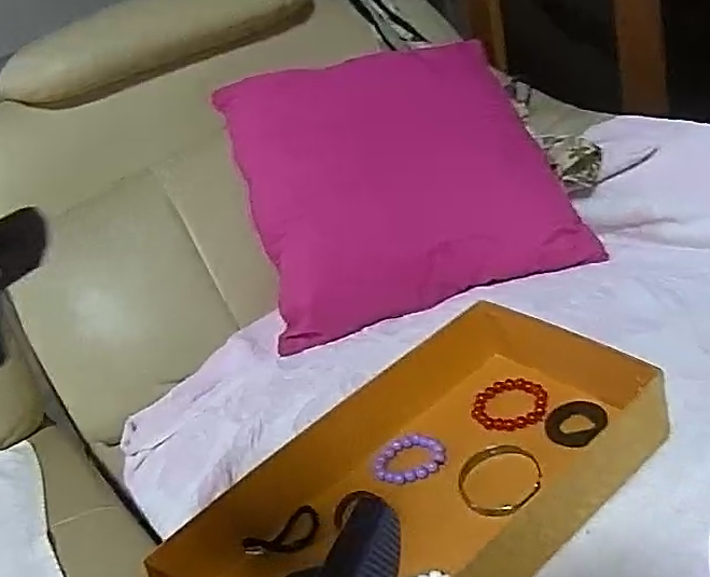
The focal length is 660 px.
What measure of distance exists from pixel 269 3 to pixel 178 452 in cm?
70.2

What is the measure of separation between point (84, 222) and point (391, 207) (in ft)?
1.324

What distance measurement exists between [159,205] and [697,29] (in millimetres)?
992

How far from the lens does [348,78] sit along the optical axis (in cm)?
81.8

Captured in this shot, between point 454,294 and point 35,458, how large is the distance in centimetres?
56.6

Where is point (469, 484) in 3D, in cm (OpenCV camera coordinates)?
(8.2, 14.6, 47.5)

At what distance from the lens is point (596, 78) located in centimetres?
114.7

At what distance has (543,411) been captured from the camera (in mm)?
506

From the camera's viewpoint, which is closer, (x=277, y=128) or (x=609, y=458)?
(x=609, y=458)

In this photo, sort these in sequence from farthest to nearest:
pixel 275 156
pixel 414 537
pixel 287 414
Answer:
pixel 275 156 > pixel 287 414 > pixel 414 537

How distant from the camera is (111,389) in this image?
0.765 m

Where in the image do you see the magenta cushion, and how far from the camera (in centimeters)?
[399, 180], 75.9 centimeters

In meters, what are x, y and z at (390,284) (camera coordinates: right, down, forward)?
(0.039, -0.005, 0.735)

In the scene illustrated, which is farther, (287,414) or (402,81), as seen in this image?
(402,81)

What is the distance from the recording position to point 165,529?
0.616 m

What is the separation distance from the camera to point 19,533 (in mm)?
597

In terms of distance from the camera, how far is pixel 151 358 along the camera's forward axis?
77.5cm

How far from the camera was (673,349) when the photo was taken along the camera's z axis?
0.544 meters
